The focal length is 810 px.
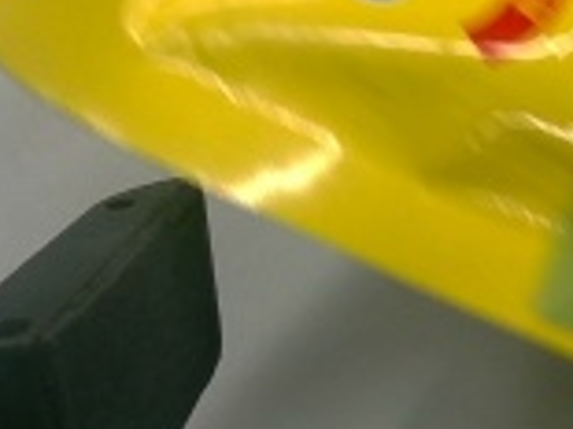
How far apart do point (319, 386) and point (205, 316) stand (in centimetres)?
5.4

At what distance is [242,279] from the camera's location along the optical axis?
0.170m

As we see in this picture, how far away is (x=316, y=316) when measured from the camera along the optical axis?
0.165m

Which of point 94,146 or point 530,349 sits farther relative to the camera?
point 94,146

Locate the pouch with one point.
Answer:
(426, 42)

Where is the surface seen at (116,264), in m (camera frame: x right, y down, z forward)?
(-0.017, 0.005, 0.088)

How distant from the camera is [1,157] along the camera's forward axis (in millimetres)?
186

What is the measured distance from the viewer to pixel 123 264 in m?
0.088

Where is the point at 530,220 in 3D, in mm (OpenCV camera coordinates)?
(26, 0, 82)

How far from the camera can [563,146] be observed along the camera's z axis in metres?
0.079

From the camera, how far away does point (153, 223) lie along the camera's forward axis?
0.097 meters

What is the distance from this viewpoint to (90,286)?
0.273ft

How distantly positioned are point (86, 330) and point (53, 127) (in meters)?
0.121

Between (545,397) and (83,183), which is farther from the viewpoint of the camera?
(83,183)

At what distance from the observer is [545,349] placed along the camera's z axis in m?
0.163

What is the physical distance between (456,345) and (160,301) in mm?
85
